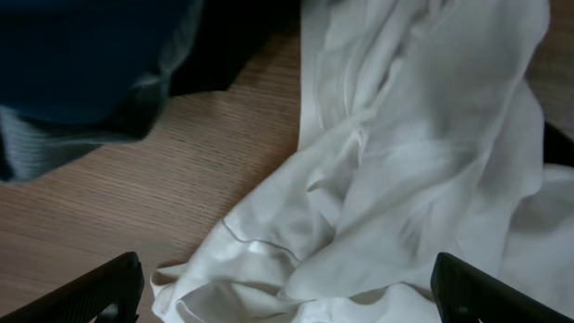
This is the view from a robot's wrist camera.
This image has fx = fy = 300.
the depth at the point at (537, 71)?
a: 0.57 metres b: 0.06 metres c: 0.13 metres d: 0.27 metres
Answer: c: 0.13 metres
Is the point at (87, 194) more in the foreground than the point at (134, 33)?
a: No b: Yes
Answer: a: No
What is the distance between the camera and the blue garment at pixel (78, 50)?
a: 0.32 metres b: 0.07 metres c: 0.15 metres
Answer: b: 0.07 metres
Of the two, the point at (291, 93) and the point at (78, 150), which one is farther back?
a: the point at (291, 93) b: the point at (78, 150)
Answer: a: the point at (291, 93)
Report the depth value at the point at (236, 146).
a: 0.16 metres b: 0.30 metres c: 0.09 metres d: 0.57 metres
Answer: a: 0.16 metres
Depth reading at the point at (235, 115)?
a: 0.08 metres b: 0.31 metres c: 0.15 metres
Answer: c: 0.15 metres
